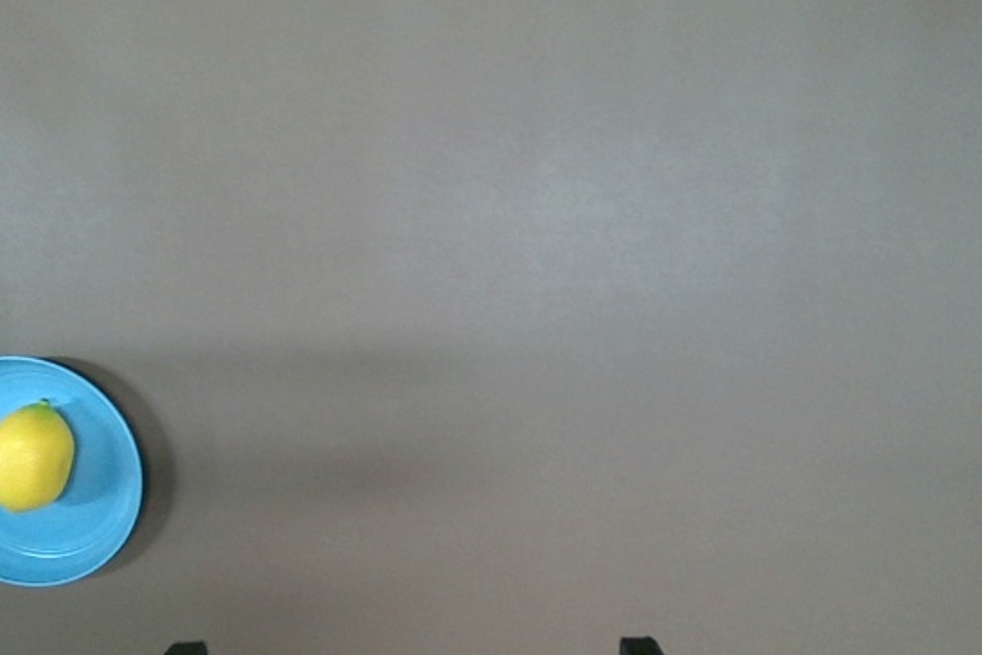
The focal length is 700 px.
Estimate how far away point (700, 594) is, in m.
0.603
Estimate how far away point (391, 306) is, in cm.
56.9
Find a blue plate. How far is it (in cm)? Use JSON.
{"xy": [56, 544], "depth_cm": 59.7}
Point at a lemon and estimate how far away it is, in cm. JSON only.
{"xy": [29, 450], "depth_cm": 53.3}
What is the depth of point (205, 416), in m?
0.588
